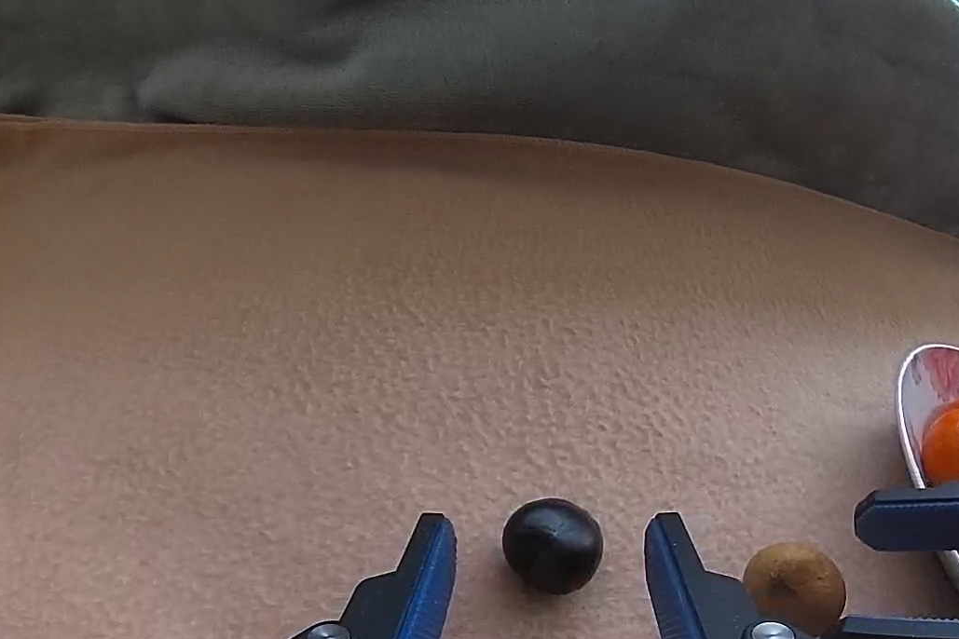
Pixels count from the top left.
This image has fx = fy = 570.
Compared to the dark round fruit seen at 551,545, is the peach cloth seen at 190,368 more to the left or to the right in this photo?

left

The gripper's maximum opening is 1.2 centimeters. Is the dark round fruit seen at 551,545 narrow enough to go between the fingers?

no

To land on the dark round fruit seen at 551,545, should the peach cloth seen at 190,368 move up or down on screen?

down

